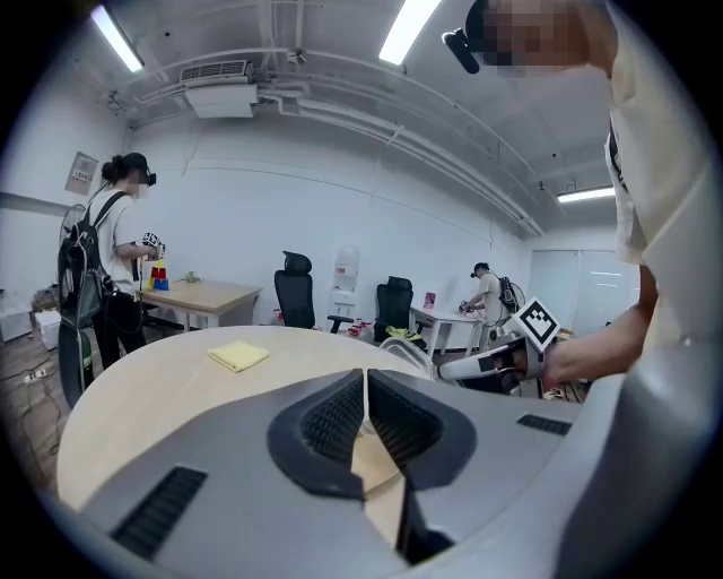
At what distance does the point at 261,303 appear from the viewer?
183.0 centimetres

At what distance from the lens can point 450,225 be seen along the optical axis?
2.356m

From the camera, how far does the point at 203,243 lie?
158.0 cm

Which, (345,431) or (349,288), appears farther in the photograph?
(349,288)

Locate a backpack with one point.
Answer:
(81,268)

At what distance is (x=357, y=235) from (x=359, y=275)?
0.488m

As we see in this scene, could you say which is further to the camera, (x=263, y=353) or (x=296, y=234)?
(x=296, y=234)

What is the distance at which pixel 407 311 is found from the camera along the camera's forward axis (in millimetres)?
2161

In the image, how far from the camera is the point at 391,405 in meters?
0.077

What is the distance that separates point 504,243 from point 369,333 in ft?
10.325

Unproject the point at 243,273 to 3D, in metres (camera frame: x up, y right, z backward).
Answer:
(0.133, -1.360, -1.752)

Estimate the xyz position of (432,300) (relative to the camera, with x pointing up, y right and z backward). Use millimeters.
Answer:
(-231, 1046, -2395)

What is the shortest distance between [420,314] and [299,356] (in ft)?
6.087

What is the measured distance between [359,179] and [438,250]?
4.849 ft

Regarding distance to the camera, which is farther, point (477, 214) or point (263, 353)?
point (477, 214)

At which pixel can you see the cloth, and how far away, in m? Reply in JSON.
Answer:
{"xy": [237, 356], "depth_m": 0.434}

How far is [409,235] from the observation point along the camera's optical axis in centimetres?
220.8

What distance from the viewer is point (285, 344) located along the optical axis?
62.2 cm

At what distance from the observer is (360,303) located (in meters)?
2.138
